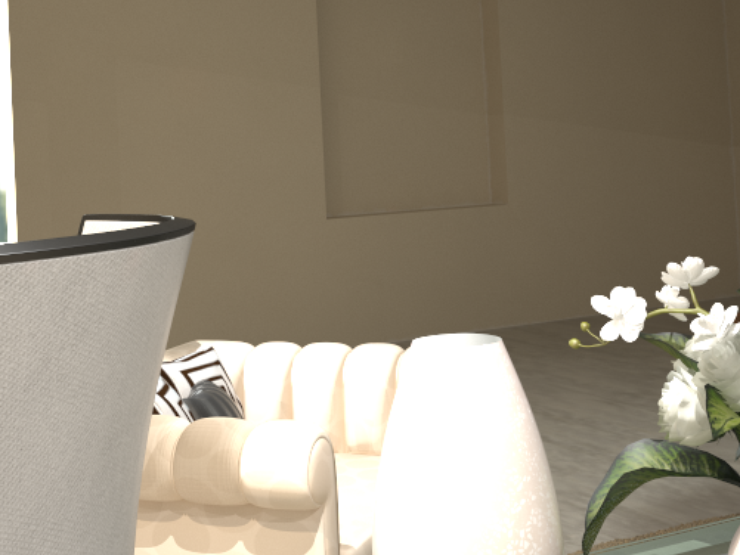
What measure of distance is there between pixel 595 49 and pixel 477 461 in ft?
17.7

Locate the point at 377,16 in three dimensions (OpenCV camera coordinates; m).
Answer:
(0.04, -1.27, 6.32)

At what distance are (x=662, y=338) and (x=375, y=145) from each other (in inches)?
180

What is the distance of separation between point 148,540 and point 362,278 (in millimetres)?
4116

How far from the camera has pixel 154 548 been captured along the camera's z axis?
213 centimetres

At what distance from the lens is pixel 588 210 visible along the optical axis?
6851 millimetres

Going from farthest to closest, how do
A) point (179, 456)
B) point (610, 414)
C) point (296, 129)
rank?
point (296, 129), point (610, 414), point (179, 456)

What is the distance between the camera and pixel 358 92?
6295mm

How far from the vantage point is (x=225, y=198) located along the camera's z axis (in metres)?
5.83

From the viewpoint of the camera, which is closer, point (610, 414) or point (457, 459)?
point (457, 459)

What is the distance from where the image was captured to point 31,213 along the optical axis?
5.41 meters

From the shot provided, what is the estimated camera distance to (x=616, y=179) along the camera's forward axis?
6.93 m

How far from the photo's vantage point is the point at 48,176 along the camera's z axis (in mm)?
5429

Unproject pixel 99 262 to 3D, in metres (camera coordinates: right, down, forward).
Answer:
(-0.13, -0.01, 0.61)

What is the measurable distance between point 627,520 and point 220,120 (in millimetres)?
3040

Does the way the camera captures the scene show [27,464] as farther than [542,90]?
No

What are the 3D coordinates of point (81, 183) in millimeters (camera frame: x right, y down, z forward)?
(-1219, -394, 5505)

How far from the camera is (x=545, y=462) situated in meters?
1.79

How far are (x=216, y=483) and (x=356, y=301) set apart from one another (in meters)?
4.19

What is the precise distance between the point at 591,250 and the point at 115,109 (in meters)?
2.66

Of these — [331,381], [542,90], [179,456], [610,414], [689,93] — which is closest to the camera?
[179,456]

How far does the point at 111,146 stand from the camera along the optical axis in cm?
555

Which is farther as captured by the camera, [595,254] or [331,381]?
[595,254]
